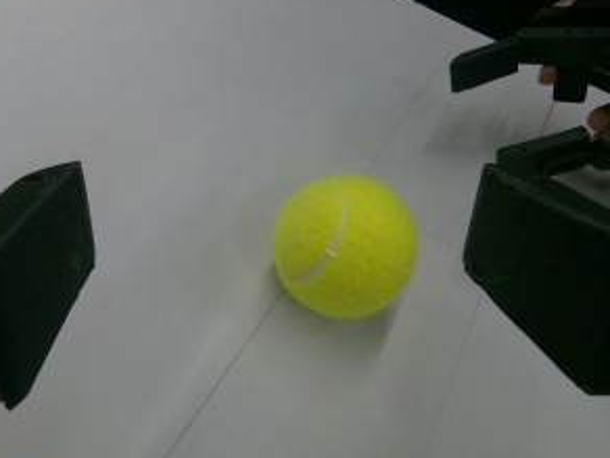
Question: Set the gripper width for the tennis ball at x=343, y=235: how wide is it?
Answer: 0.062 m

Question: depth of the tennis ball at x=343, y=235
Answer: 0.184 m

